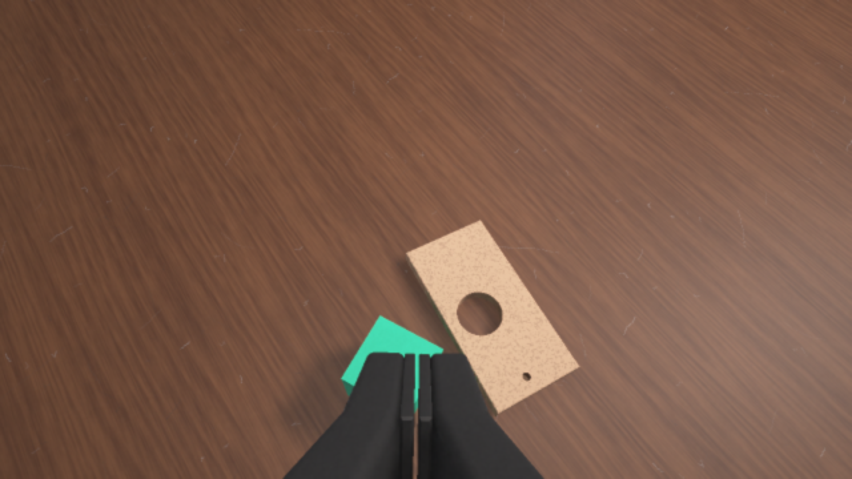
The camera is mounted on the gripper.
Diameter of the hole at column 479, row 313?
approx. 28 millimetres

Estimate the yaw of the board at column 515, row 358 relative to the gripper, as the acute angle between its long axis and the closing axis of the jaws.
approx. 61°

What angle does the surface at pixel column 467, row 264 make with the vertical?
approx. 90°

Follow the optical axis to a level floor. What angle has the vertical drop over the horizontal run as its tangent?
approx. 60°

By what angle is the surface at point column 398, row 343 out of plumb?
approx. 90°

